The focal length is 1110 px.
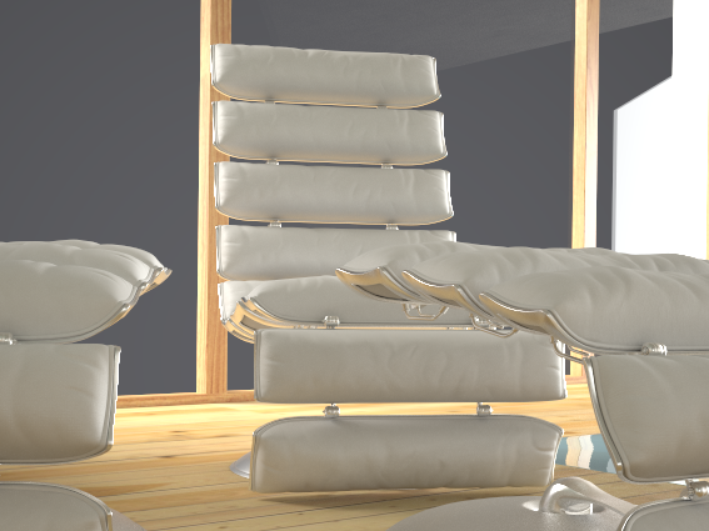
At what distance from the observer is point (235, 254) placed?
2.46 metres

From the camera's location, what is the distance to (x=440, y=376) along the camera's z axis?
75.4 inches

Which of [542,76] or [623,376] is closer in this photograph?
[623,376]

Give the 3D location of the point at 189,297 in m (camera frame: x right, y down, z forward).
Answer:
(-0.55, 0.11, 3.65)

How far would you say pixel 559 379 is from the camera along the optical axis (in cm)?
198

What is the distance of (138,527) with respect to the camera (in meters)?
1.61

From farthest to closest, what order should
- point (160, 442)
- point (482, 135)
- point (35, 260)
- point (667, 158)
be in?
1. point (667, 158)
2. point (482, 135)
3. point (160, 442)
4. point (35, 260)

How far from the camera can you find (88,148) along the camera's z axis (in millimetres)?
3436

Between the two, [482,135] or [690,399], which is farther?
[482,135]

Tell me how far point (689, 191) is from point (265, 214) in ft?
10.9

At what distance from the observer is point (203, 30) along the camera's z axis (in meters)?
3.70

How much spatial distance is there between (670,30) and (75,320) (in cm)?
452

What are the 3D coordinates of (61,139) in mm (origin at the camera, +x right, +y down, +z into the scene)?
(-895, -386, 3382)

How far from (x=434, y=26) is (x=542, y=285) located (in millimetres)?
3262

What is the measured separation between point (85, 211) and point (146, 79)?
484 mm

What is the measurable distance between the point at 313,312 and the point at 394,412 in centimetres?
154

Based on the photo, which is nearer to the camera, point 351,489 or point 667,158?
point 351,489

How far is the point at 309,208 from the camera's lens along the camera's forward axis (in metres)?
2.57

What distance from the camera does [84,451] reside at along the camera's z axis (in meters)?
1.18

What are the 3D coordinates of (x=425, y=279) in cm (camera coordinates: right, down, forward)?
(9, 2, 137)

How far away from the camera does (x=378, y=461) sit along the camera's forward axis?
1910 mm

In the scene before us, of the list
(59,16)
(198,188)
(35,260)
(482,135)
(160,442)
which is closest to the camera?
(35,260)

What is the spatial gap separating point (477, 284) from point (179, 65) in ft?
8.26
